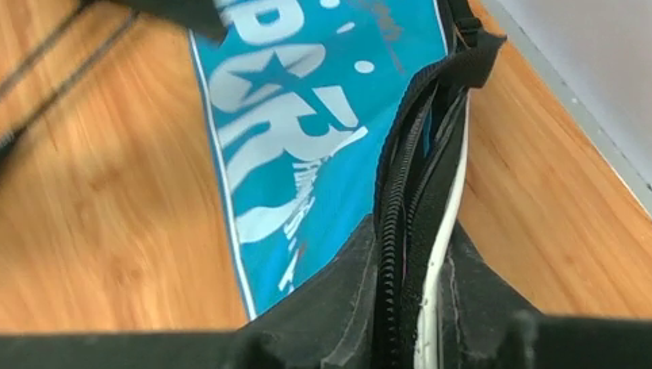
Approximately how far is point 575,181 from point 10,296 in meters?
0.476

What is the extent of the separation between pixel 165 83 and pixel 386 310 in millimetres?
506

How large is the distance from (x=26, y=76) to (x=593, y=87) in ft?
1.785

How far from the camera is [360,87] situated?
502 mm

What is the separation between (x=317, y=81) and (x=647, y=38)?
0.970 feet

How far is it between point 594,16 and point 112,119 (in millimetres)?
459

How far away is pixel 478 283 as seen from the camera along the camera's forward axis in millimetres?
98

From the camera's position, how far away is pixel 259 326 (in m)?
0.085

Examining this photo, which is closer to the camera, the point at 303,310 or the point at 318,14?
the point at 303,310

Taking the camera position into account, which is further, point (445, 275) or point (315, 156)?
point (315, 156)

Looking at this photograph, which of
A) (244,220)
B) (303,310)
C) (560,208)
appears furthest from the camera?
(560,208)

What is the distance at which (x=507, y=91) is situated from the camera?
57.5 cm

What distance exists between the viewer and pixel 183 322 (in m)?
0.454

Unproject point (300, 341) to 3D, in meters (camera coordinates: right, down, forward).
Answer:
(-0.003, 0.020, 0.076)

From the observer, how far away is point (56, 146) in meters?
0.531

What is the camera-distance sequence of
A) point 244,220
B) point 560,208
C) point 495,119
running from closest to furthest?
point 244,220 → point 560,208 → point 495,119

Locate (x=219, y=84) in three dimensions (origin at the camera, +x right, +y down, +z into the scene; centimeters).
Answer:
(-9.3, -9.0, 53.6)

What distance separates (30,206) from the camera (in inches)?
19.76

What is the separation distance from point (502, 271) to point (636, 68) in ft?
0.745

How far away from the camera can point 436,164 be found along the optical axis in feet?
0.445

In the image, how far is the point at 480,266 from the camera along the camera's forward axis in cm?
10.5

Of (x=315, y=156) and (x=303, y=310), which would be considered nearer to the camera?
(x=303, y=310)

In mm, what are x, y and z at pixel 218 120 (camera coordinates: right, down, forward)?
(-90, -55, 516)
